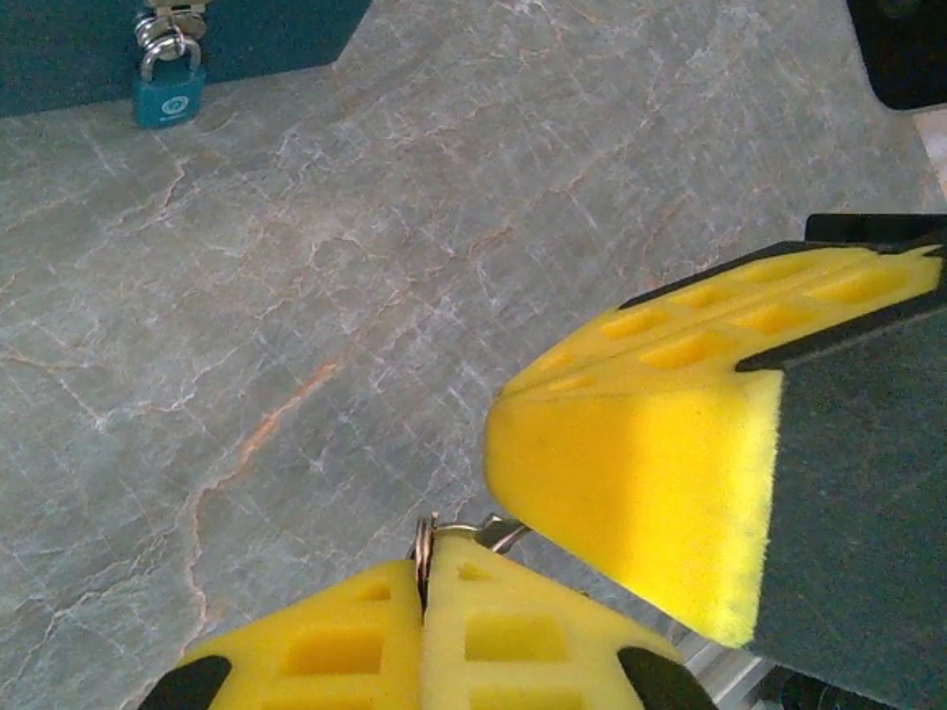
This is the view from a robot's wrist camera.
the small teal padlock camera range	22 centimetres.
